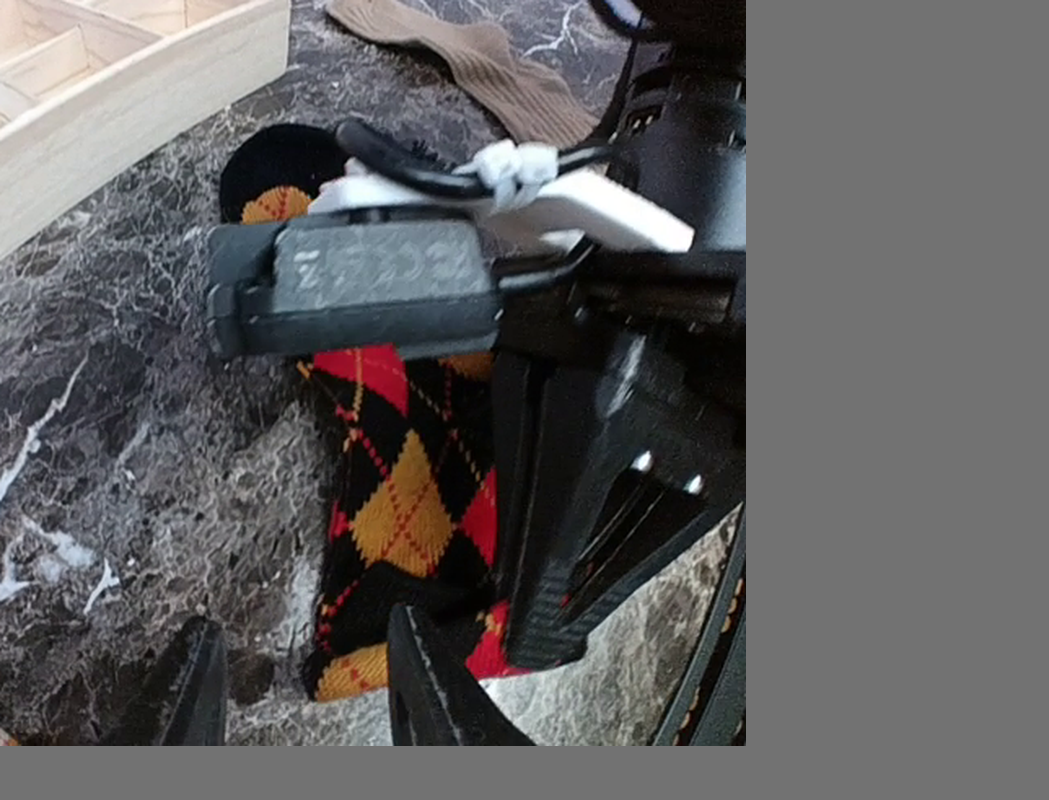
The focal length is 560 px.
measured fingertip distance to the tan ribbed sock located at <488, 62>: 0.34 m
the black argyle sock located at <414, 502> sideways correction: 0.03 m to the right
